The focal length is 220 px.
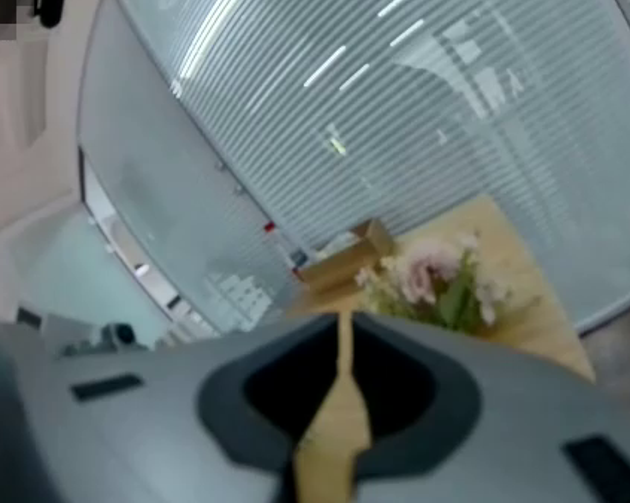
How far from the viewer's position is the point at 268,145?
1.841 ft

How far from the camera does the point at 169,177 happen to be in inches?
31.63

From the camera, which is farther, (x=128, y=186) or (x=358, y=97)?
(x=128, y=186)

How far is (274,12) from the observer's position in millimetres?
339

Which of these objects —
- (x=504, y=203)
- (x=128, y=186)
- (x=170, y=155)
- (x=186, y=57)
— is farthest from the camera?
(x=128, y=186)

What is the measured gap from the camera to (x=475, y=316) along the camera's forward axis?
20.7 cm

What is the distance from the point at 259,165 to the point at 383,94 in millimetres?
390

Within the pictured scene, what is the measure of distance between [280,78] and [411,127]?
0.34m

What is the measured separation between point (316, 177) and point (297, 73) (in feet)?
0.87

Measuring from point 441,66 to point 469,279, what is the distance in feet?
1.33

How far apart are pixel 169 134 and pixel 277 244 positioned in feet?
1.94

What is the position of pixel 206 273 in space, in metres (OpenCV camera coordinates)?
(-0.524, 0.116, 1.060)

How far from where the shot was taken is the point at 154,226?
3.518ft

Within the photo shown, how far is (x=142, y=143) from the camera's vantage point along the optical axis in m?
0.78

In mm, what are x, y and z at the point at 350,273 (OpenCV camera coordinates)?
(81, 50, 514)

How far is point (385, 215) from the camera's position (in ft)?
1.79

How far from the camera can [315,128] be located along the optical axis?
485 millimetres

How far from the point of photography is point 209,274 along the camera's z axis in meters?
1.05

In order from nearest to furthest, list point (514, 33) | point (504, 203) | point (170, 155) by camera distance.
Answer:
point (514, 33) < point (504, 203) < point (170, 155)

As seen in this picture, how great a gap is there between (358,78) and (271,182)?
1.208 feet

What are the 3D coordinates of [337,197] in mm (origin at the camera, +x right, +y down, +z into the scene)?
(58, -141, 570)

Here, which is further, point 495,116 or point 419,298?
point 495,116

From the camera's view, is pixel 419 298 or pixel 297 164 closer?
pixel 419 298
